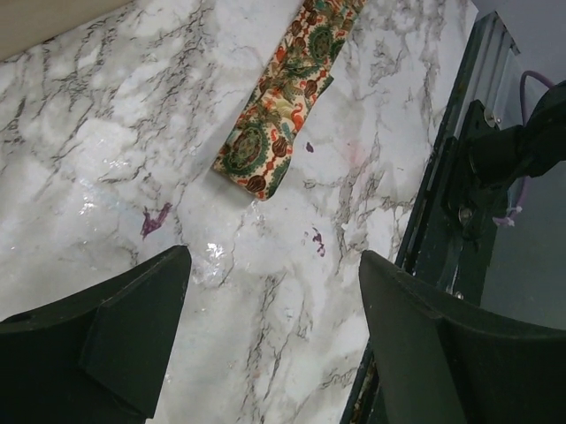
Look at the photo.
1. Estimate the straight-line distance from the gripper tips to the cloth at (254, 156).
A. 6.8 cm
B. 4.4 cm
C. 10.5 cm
C. 10.5 cm
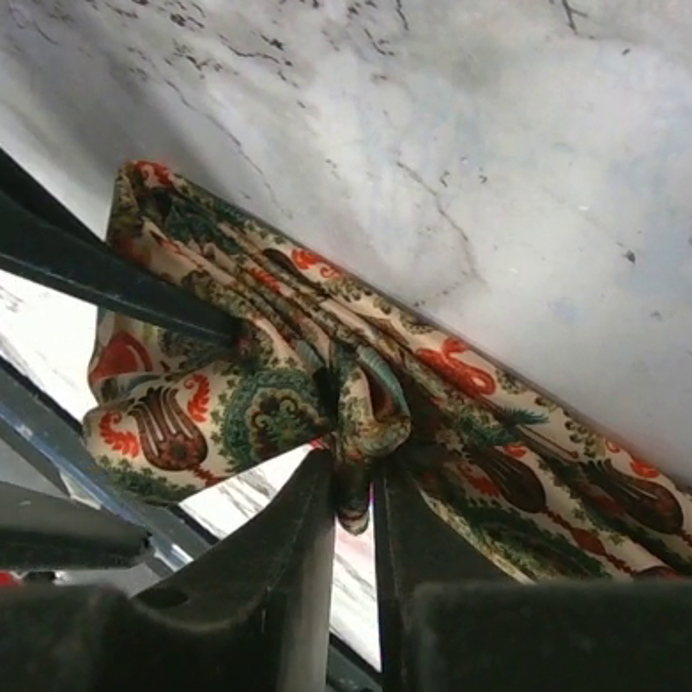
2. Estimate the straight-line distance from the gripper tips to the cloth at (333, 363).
2.7 cm.
